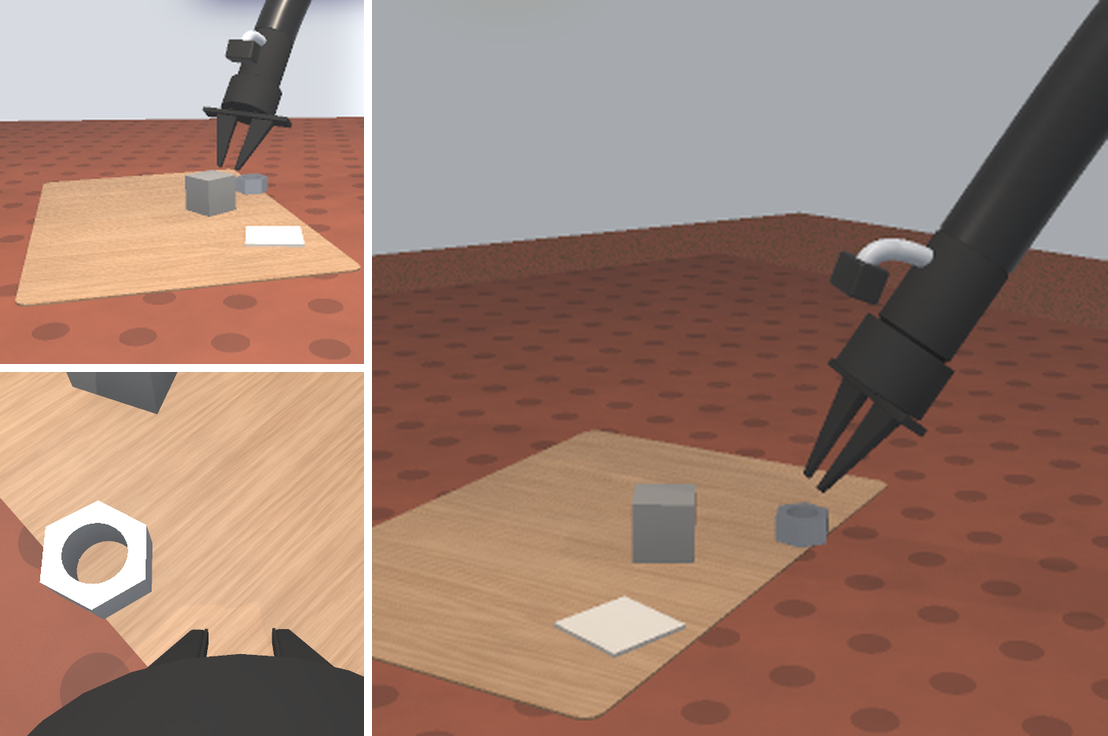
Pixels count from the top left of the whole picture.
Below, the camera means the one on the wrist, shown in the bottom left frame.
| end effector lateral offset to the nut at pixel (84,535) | Left 5.3 centimetres |
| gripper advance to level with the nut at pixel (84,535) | 2.2 centimetres |
